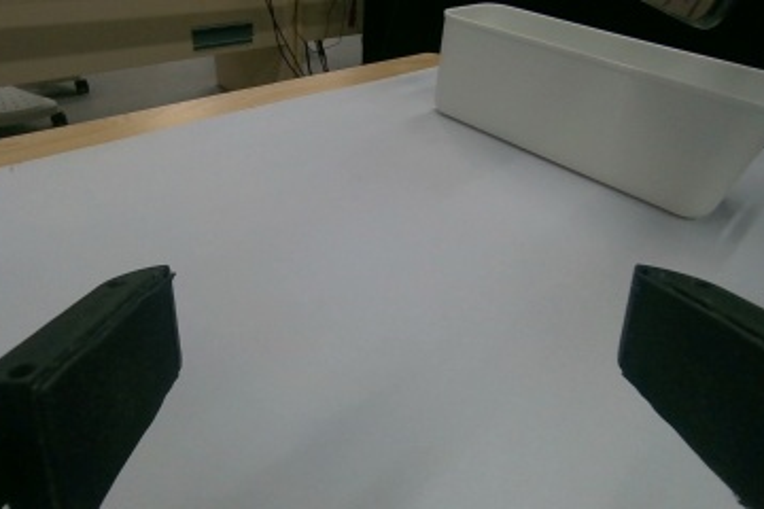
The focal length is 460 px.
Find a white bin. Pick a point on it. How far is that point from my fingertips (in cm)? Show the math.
Where the fingertips would meet: pixel (390, 285), depth: about 11.4 cm
White bin: pixel (654, 117), depth: about 33.4 cm
Ahead = object depth - fingertip depth = 33.4 - 11.4 = 22.0 cm
Right of the fingertips: about 21.3 cm
Down from the fingertips: about -10.8 cm
Total distance = sqrt(ahead^2 + right^2 + down^2) = sqrt(22.0^2 + 21.3^2 + (-10.8)^2) = 32.5 cm
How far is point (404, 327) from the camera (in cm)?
24.5
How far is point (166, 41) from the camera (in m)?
1.372
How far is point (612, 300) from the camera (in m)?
0.274
